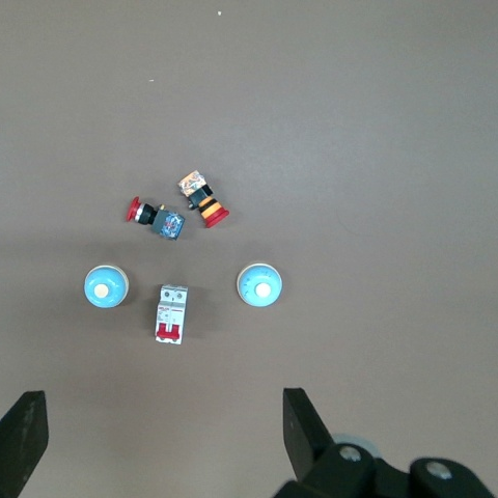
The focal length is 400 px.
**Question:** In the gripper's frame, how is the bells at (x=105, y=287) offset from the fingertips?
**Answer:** 104 mm to the left, 37 mm down and 391 mm forward

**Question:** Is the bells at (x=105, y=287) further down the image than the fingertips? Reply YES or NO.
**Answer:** NO

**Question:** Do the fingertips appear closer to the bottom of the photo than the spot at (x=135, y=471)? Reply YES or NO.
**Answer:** NO

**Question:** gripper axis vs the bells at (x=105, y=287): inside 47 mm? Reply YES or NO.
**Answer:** NO

